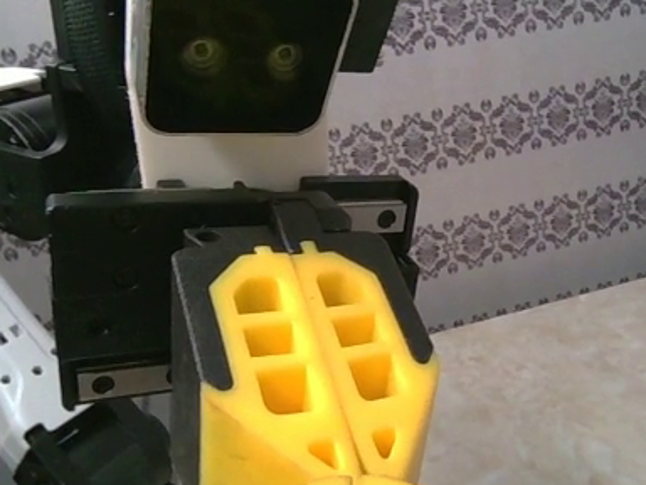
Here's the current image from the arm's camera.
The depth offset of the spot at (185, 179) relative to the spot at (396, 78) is -55.4 centimetres.
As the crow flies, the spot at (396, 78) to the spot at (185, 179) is 58.8 centimetres.
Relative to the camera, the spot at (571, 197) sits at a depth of 81.4 centimetres.
